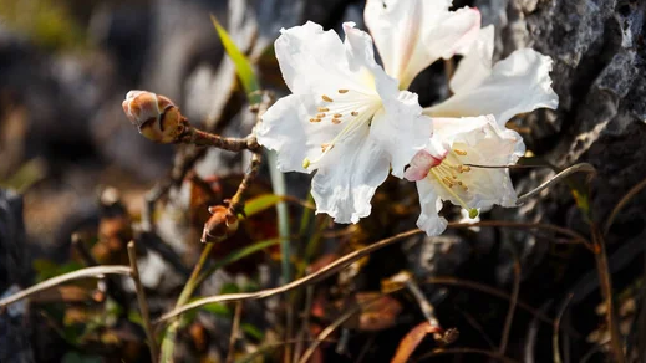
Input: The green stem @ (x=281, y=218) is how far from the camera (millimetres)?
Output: approximately 471 millimetres
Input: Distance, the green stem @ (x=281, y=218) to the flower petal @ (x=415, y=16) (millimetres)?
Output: approximately 108 millimetres
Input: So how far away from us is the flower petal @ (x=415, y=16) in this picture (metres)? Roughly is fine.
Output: approximately 0.41 metres
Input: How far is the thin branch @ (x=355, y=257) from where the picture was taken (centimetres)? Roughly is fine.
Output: approximately 43 centimetres
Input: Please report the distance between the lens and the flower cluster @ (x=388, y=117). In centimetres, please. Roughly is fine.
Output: approximately 38 centimetres
